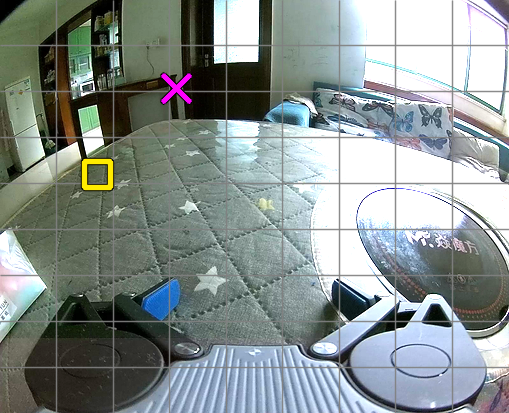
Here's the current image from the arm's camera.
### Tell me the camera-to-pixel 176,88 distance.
197.1 cm

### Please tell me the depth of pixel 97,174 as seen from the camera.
32.4 cm

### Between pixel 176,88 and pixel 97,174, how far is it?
214.6 cm

